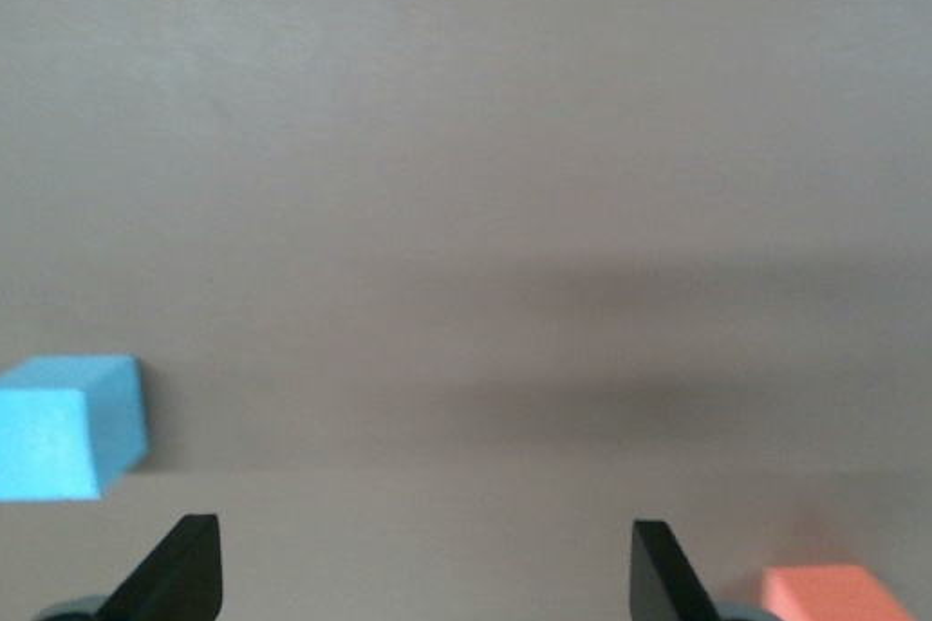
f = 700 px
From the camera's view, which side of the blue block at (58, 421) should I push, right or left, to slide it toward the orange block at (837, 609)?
left
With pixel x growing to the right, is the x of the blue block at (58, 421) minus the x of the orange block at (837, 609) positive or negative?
negative
